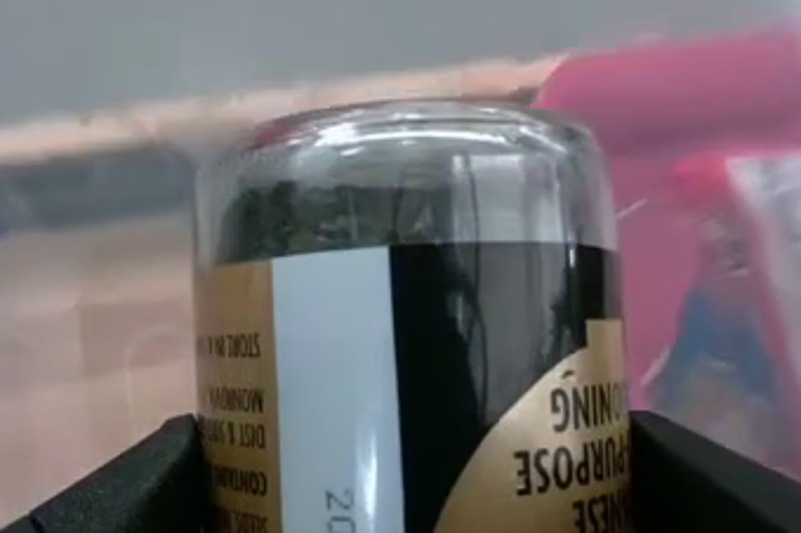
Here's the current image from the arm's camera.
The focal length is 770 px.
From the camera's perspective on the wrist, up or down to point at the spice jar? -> up
